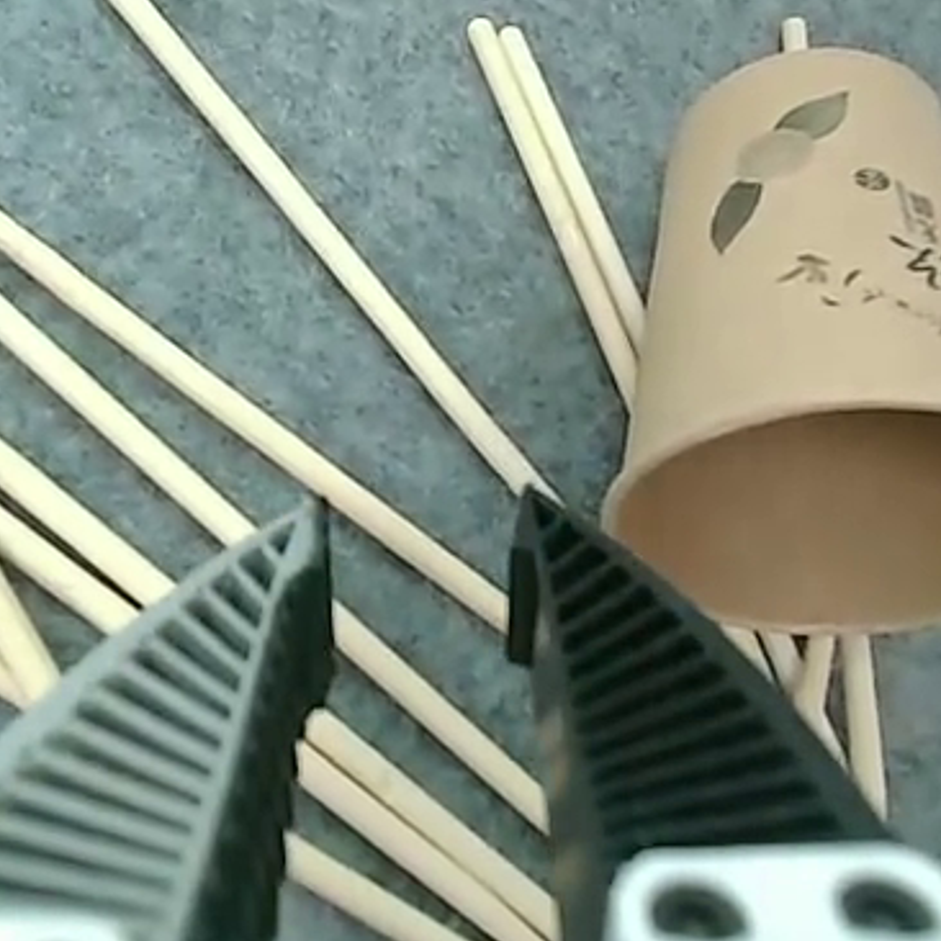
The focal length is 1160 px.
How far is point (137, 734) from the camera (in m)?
0.088
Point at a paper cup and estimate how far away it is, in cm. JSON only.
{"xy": [842, 394], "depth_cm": 15.1}
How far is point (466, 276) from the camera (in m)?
0.218
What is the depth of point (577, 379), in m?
0.222
